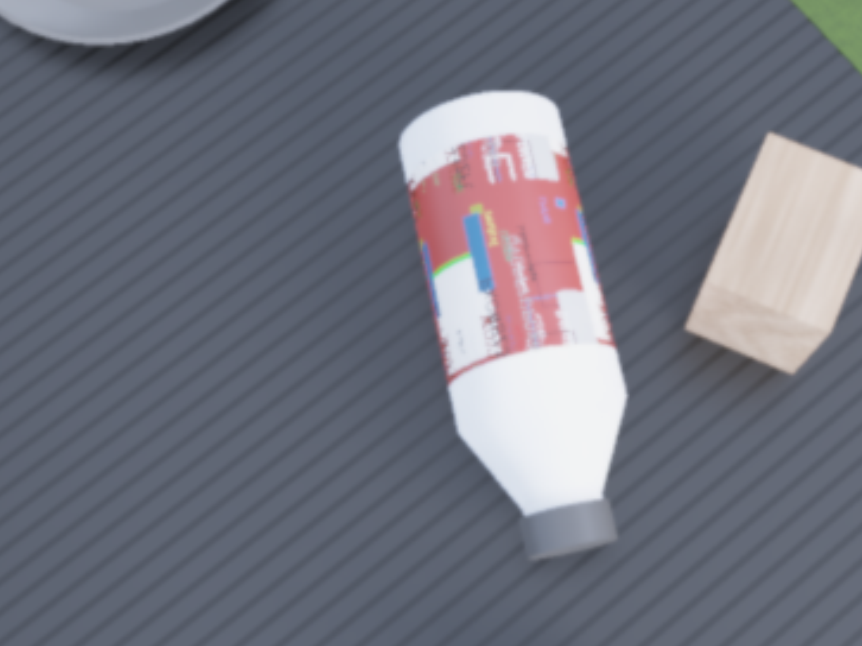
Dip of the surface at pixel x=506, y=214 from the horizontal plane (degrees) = 4
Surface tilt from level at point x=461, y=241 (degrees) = 30
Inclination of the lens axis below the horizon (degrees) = 73
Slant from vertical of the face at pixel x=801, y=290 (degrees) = 90
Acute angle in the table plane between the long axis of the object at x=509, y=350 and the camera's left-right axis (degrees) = 79
